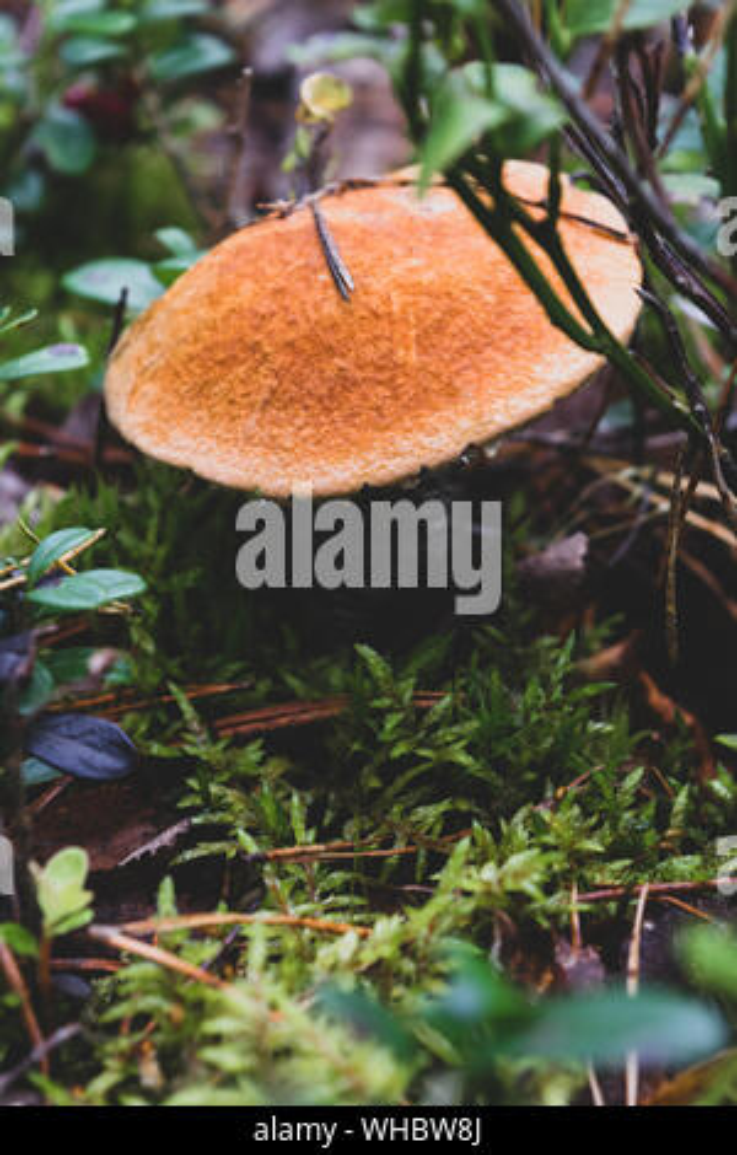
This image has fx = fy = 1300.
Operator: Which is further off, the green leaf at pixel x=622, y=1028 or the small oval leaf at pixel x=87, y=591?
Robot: That's the small oval leaf.
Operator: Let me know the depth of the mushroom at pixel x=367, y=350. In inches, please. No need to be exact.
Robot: It's roughly 8 in from the lens.
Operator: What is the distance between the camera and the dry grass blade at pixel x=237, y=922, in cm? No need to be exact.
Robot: 19 cm or so.
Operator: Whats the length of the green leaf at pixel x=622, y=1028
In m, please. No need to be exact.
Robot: 0.02 m or so.
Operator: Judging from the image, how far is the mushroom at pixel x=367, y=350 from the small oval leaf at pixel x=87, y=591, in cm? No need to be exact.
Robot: It comes to 6 cm.
